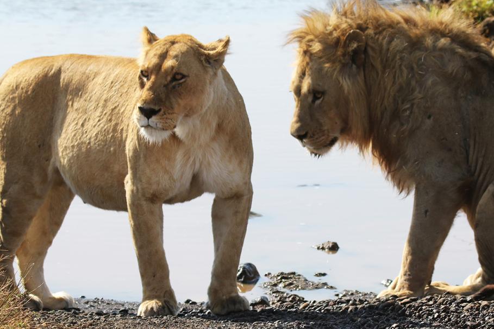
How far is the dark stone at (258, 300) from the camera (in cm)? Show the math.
Endpoints: (250, 302), (269, 301)
Actual span ~ 12.0 cm
Span in pixels = sqrt((269 - 250)**2 + (302 - 301)**2) = 19 px
Focal length ~ 2020 px
Depth = focal length * actual span / span in pixels = 2020 * 12.0 / 19 = 1275.8 cm
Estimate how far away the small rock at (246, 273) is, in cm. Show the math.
Endpoints: (236, 276), (260, 276)
Actual span ~ 16.4 cm
Span in pixels = 260 - 236 = 24 px
Depth = focal length * actual span / span in pixels = 2020 * 16.4 / 24 = 1380.3 cm
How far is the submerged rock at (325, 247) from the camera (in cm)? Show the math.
Endpoints: (314, 246), (339, 248)
Actual span ~ 19.0 cm
Span in pixels = sqrt((339 - 314)**2 + (248 - 246)**2) = 25 px
Depth = focal length * actual span / span in pixels = 2020 * 19.0 / 25 = 1535.2 cm
